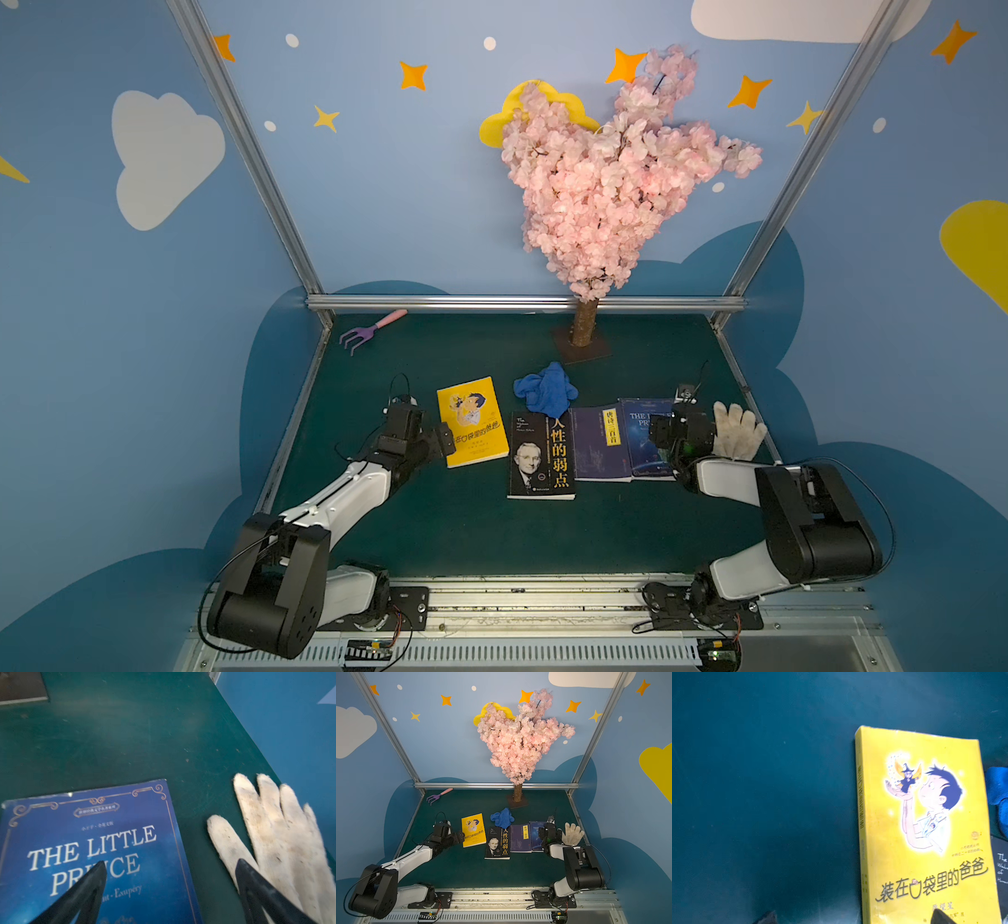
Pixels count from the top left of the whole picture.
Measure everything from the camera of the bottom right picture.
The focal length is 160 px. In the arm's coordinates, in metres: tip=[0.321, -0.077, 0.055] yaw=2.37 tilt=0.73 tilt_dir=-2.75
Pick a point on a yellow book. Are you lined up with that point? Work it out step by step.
Yellow book: at (923, 829)
Spot straight below the gripper: (838, 888)
Error right in the picture ~ 0.076 m
Error up in the picture ~ 0.048 m
Picture right, in the arm's axes = (cos(yaw), sin(yaw)) = (cos(2.37), sin(2.37)) = (-0.717, 0.697)
Picture up, in the arm's axes = (-sin(yaw), cos(yaw)) = (-0.697, -0.717)
Move = error right * picture right + error up * picture up = 0.076 * (-0.717, 0.697) + 0.048 * (-0.697, -0.717) = (-0.088, 0.019) m
New position = tip + move = (0.321, -0.077) + (-0.088, 0.019) = (0.233, -0.058) m
Distance to move = sqrt((-0.088)**2 + 0.019**2) = 0.090 m
Lined up (within 0.02 m)? 0.090 >= 0.02, so no
